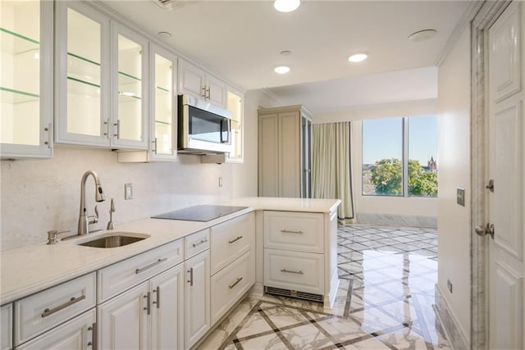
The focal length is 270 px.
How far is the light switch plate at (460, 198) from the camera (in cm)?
188.4
